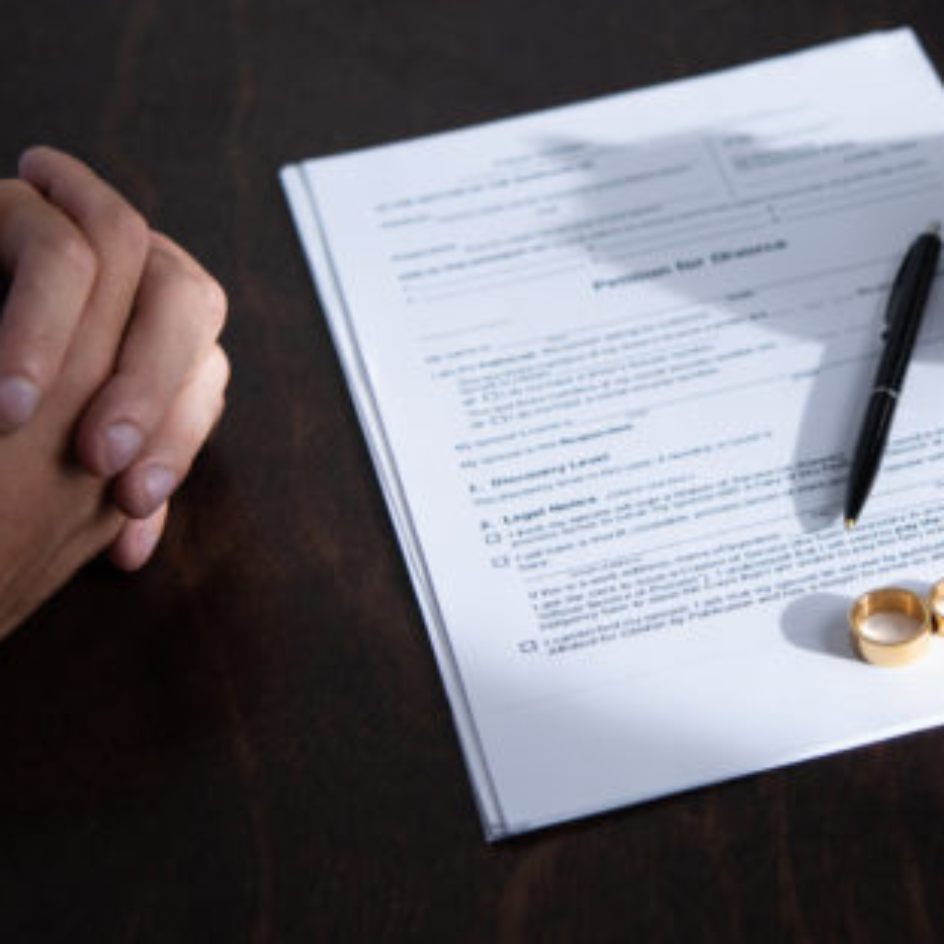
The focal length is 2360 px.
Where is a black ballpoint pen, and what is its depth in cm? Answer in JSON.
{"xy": [890, 365], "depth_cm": 66.4}
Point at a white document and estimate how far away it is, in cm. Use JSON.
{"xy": [720, 432], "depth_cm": 65.9}
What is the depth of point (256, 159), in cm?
76.8
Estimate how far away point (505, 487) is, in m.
0.65
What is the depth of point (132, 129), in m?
0.78
